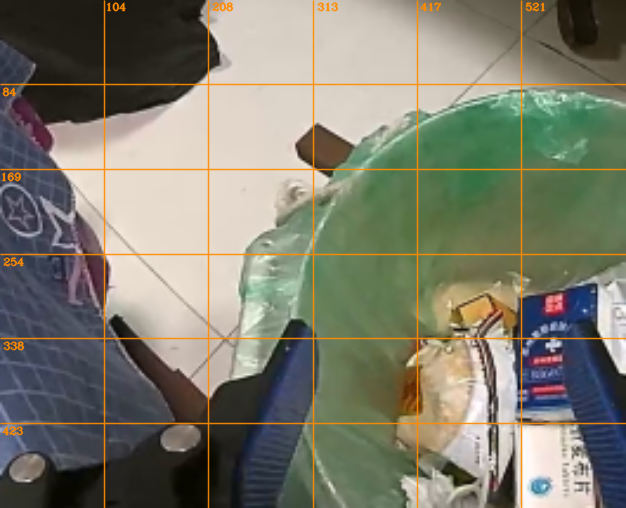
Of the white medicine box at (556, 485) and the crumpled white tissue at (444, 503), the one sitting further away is the white medicine box.
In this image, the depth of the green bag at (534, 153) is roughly 9.3 inches.
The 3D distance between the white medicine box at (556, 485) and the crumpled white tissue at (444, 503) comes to 3.0 inches.
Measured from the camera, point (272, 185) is 31.9 inches away.
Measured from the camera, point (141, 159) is 33.6 inches away.
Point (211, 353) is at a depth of 27.6 inches.
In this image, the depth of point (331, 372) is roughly 8.2 inches.
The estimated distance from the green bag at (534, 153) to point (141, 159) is 28.9 inches.
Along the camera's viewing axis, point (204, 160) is 33.2 inches out.
